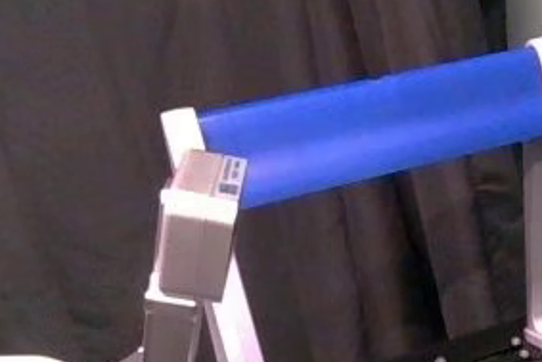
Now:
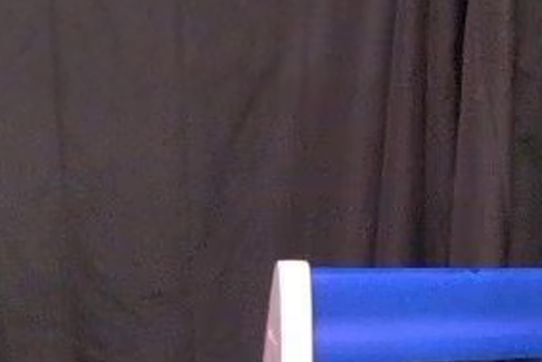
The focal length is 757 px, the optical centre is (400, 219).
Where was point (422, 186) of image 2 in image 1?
[358, 52]
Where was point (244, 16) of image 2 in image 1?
out of view
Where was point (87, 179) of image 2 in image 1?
[28, 138]
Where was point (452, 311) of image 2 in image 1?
[364, 124]
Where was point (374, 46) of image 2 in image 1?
out of view
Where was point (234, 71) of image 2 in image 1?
out of view
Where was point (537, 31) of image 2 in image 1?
out of view
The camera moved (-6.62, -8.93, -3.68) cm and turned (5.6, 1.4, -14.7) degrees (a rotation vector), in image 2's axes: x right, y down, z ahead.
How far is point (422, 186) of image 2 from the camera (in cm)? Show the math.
In image 1: (358, 52)
Lens distortion: small
With the camera's turn undone = (358, 52) rotated by (-5.6, -1.4, 14.7) degrees = (374, 120)
Parallax in y = 120 - 186 = -66 px
Pixels from centre = 120 - 219 = -99 px
Depth = (focal length * move down - pixels from centre * move ahead) / parallax = (757 * (-8.93) - (-99) * (-3.68)) / (-66) = (-6760.01 - 364.32) / (-66) = -7124.33 / (-66) = 107.9 cm
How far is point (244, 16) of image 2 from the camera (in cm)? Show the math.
In image 1: out of view, so can't triangulate
Depth by eye: about 115.0 cm
